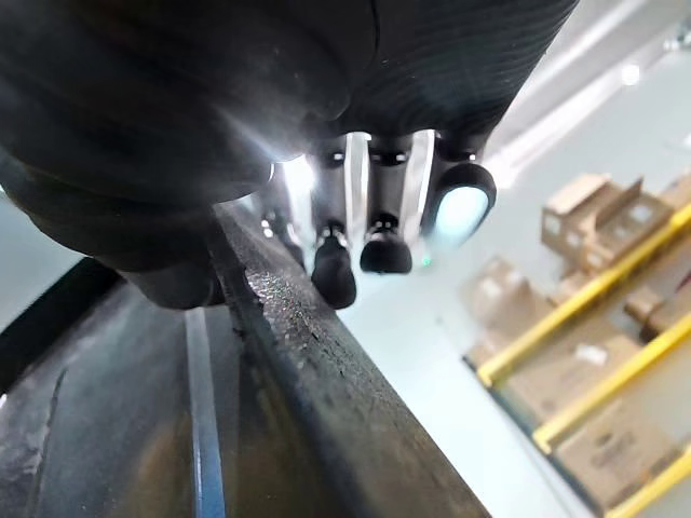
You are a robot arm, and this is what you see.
> From where the camera is, is point (177, 469) the more distant one compared to point (252, 352)? Return a boolean.
true
> Point (69, 369) is how far from the camera? Tell me briefly.
Somewhere near 0.232 m.
> Depth of point (422, 137) from the viewer? Answer in a sentence.
The depth is 0.111 m.
